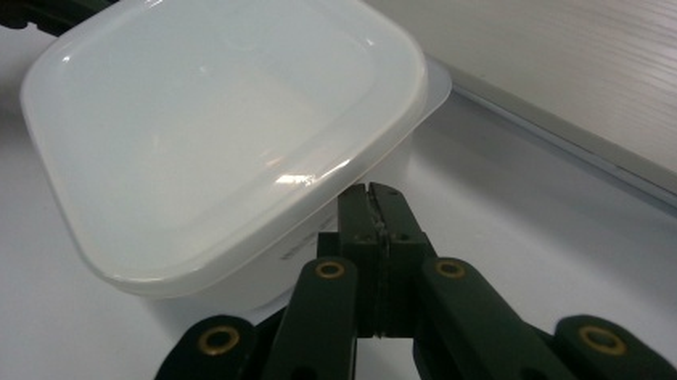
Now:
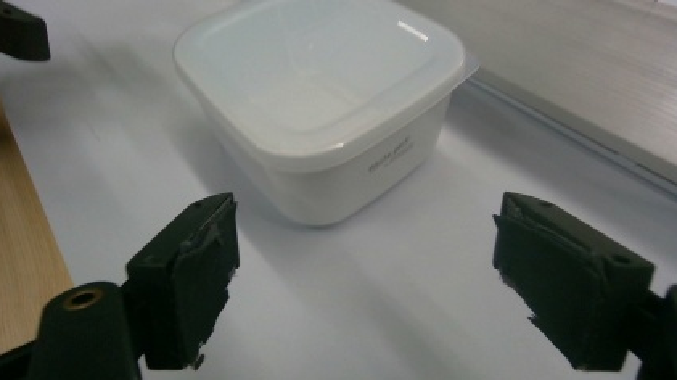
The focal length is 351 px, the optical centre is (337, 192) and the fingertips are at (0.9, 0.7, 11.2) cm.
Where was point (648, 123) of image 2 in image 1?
[631, 106]
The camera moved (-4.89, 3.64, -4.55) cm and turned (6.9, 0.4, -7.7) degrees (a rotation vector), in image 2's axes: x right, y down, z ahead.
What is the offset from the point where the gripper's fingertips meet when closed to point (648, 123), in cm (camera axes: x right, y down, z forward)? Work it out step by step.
Match in image 1: (631, 106)
Lens distortion: small
Without the rotation = (631, 106) rotated by (-6.9, -0.4, 7.7) degrees = (628, 189)
Disparity in y = 189 - 123 = 66 px
Pixels from centre = 189 - 192 = -3 px
Depth = (focal length · move down - pixels from centre · move ahead) / disparity = (351 · 3.64 - (-3) · (-4.55)) / 66 = (1277.64 - 13.65) / 66 = 1263.99 / 66 = 19.2 cm
Right of the camera ≈ 17.2 cm
Down from the camera ≈ -3.8 cm
Offset = (right, down, depth) - fingertips = (17.2, -3.8, 19.2) - (0.9, 0.7, 11.2) = (16.3, -4.5, 8.0) cm
Between the fingers? no
